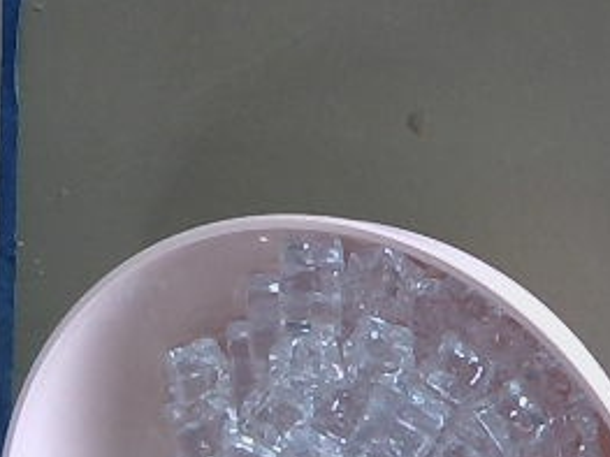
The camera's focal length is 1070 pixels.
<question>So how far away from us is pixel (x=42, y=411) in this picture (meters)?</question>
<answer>0.343 meters</answer>
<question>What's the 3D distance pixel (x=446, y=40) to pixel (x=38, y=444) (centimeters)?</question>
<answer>18.4 centimeters</answer>
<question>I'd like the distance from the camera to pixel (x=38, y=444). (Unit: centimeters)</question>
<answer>34.7 centimeters</answer>
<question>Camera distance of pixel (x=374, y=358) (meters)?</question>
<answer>0.341 meters</answer>
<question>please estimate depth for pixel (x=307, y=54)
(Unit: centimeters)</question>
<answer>38.4 centimeters</answer>
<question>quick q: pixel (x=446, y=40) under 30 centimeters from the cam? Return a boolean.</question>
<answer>false</answer>
